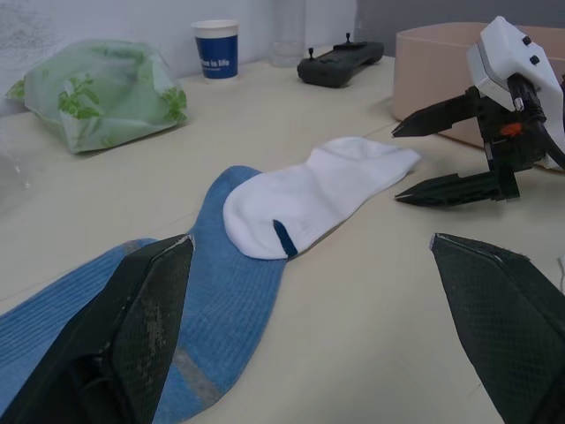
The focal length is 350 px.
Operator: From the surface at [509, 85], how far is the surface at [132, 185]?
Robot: 0.306 meters
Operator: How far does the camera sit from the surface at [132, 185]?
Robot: 0.324 meters
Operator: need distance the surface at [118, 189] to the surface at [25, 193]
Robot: 0.087 meters
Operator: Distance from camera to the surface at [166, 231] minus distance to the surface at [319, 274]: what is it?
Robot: 0.040 meters
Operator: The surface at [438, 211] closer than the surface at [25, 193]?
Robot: yes
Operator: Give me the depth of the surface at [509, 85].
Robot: 0.212 meters
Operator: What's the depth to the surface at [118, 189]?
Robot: 0.319 meters
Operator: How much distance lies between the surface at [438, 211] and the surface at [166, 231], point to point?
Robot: 0.212 meters
